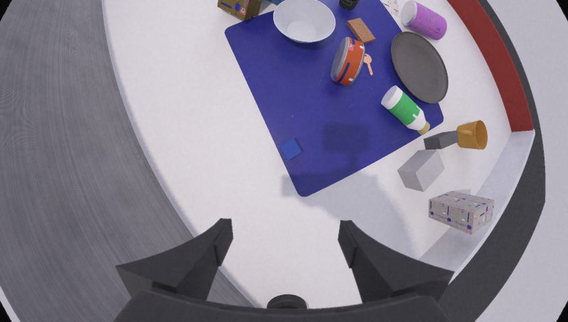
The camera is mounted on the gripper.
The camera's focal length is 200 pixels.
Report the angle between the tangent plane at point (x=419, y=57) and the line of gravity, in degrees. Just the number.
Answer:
90
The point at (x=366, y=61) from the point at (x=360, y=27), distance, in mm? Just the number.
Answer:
82
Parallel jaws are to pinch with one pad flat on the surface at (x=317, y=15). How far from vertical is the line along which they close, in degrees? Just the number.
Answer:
59
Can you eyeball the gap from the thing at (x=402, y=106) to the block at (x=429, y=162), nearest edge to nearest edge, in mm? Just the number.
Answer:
32
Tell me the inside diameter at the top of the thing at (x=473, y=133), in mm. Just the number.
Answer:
69
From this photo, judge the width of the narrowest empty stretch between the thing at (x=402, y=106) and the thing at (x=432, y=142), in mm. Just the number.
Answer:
24
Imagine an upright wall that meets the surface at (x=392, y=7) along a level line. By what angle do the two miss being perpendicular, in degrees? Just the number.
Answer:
0
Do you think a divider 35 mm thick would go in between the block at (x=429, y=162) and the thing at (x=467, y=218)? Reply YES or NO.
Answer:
YES
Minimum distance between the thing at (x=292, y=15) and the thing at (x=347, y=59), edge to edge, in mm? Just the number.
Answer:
23
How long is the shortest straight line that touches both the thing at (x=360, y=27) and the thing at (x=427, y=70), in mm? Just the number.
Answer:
37
